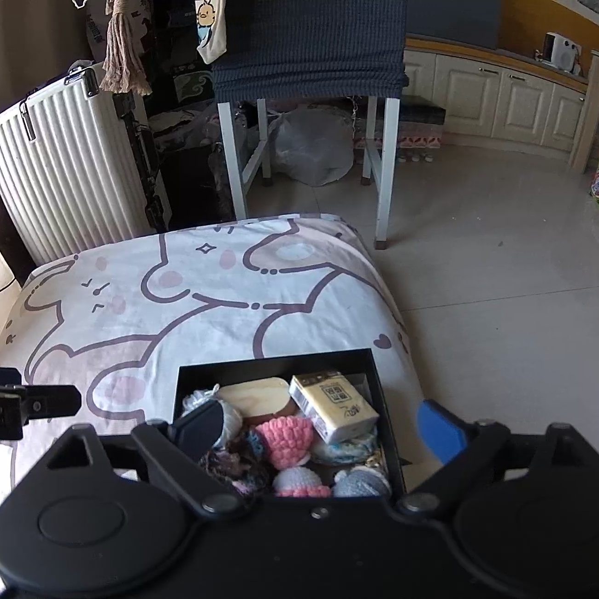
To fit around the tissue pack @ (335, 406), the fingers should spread 7.8 centimetres.
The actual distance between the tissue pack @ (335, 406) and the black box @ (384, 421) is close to 4.8 centimetres.
